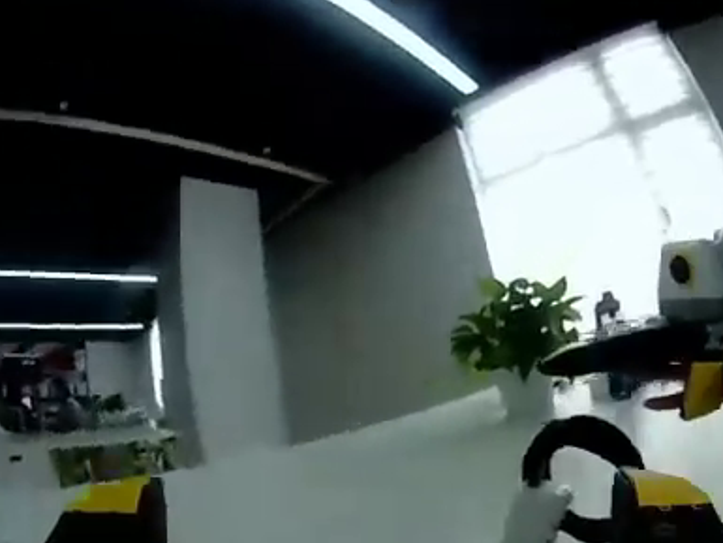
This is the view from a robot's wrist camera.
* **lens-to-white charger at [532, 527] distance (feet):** 0.6
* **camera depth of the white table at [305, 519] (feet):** 1.3
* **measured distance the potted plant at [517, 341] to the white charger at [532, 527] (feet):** 2.4
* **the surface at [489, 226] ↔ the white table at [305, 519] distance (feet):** 7.9
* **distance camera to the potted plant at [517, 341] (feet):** 2.9
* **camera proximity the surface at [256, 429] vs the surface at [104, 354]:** surface at [256, 429]
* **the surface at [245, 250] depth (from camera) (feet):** 10.7
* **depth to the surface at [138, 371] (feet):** 14.0
